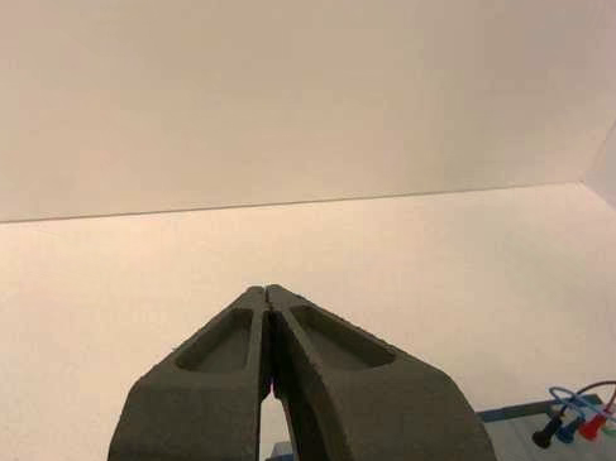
Prompt: Is the surface at (332, 185) in excess of 400 millimeters from the lens? Write 1 for yes and 0 for no.
Response: 1

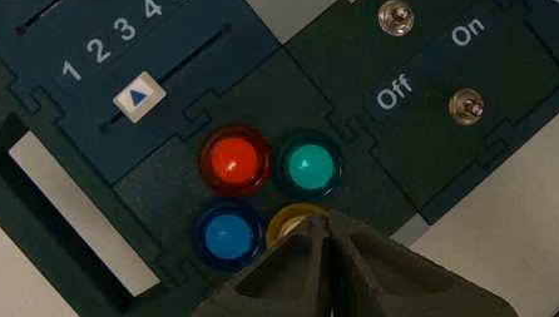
Prompt: Is the surface at (406, 67) in excess of 600 millimeters from the lens? Write 1 for yes and 0 for no.
Response: 0

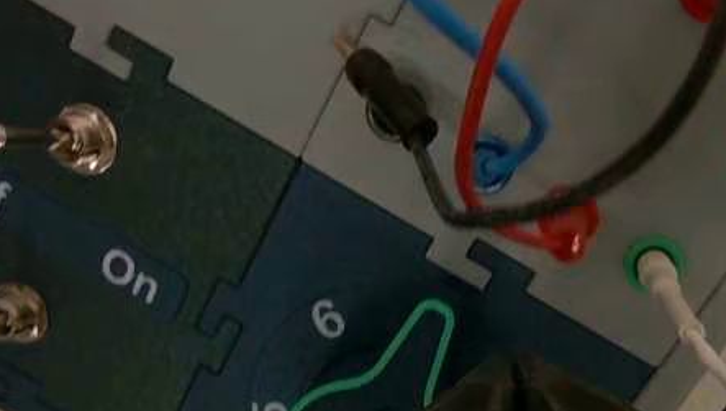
Prompt: Is the surface at (58, 292) in excess of 82 millimeters from the lens? Write 1 for yes and 0 for no.
Response: 1

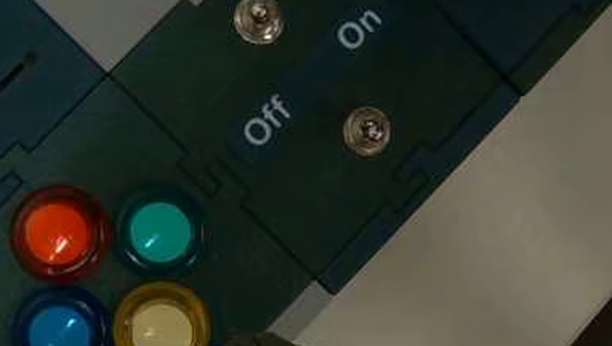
Prompt: Is the surface at (144, 60) in excess of 400 millimeters from the lens? Write 1 for yes and 0 for no.
Response: 0

